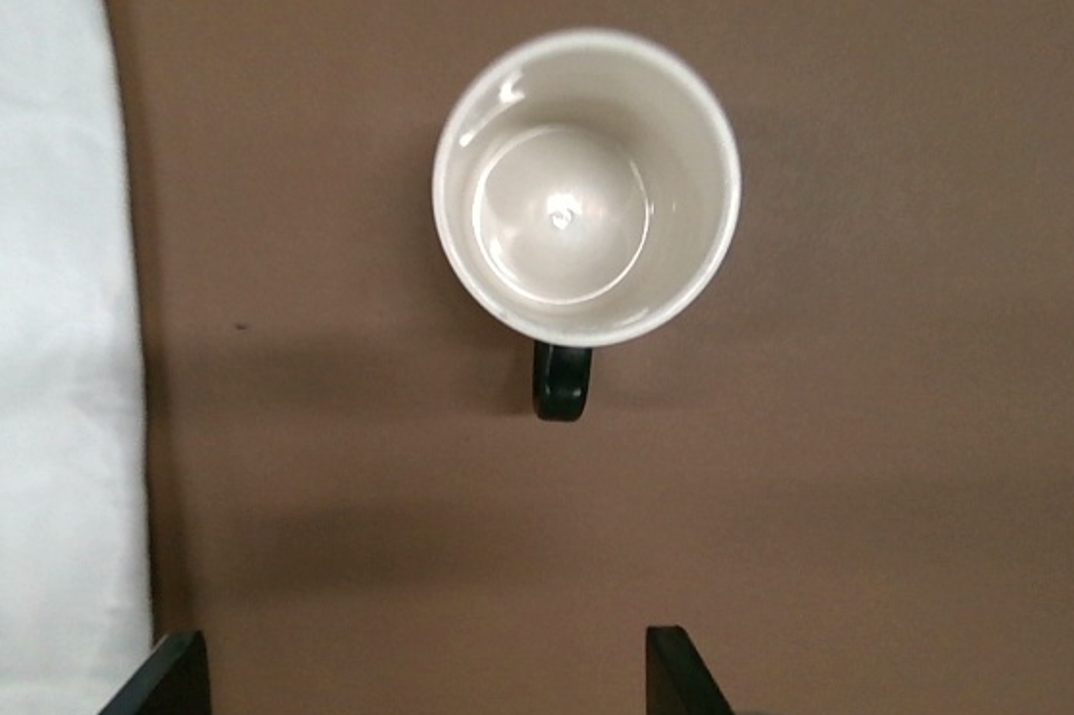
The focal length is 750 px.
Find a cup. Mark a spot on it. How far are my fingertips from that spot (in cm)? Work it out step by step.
Where the fingertips would meet: pixel (428, 642), depth ≈ 16.4 cm
Cup: pixel (590, 180), depth ≈ 30.5 cm
Ahead = object depth − fingertip depth = 30.5 − 16.4 = 14.1 cm
Right of the fingertips ≈ 5.7 cm
Down from the fingertips ≈ -13.8 cm
Total distance = √(ahead² + right² + down²) = √(14.1² + 5.7² + (-13.8)²) = 20.5 cm
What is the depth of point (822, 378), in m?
0.31
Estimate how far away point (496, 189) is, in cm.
30.7
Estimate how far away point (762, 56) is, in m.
0.30
